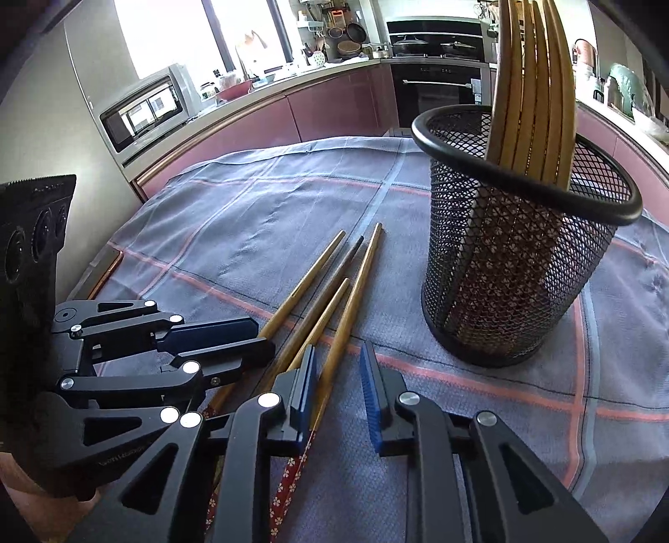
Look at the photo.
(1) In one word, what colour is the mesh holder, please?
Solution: Black
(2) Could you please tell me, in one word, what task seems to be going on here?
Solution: Tidying
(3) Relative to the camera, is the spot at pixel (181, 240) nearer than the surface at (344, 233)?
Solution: No
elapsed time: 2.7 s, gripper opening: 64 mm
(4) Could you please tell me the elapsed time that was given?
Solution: The elapsed time is 2.7 s.
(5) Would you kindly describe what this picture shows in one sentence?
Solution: Black gripper jaws reach towards several wooden chopsticks lying on a checked tablecloth beside a black mesh holder with more sticks in it, with a kitchen in the background.
